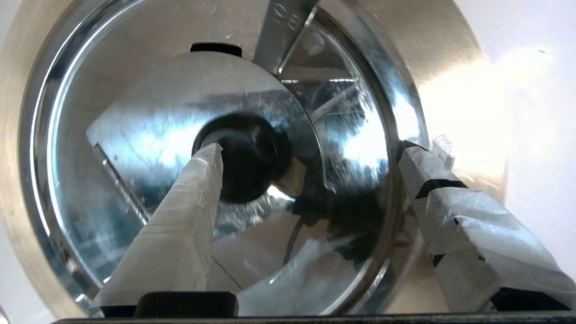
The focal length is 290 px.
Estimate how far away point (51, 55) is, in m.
0.168
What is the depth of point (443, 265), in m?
0.069
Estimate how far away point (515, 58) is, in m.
0.125
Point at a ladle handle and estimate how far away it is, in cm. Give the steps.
Location: (283, 27)
Endpoints: (264, 19), (296, 37)
Apparent span = sqrt((296 - 264)**2 + (37 - 19)**2) = 37 px
Actual span ~ 1.9 cm
Depth = focal length * actual span / apparent span = 290 * 1.9 / 37 = 14.9 cm
